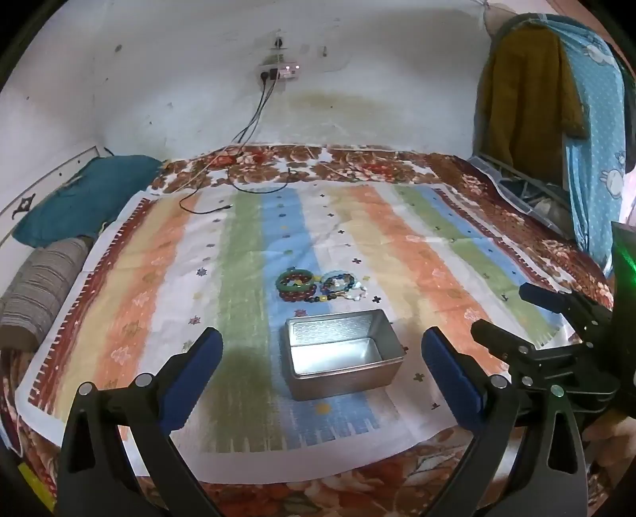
Work out how far point (386, 253) is from point (251, 373). Report lengths in cm. Answer in a sentence. Answer: The distance is about 39.8 cm.
How far away from the viewer does point (251, 373) sit? Report lengths in cm. Tell me briefly. Answer: About 30.7 cm from the camera.
which is nearer, point (263, 363) or point (386, 253)
Answer in a sentence. Answer: It's point (263, 363).
Depth-wise, point (156, 214) or point (387, 343): which comes first? Answer in a sentence. Answer: That would be point (387, 343).
Along the viewing direction, how far away is point (285, 416)? Report lengths in cm. Tell me briefly. Answer: Looks like 26.0 cm.
From the camera, how far is point (199, 170)? Report lengths in cm. Tell me briefly. Answer: 88.8 cm, roughly.
distance from point (263, 363) to point (199, 170)? Report lengths in cm. Tell me briefly. Answer: Straight line: 88.9 cm.
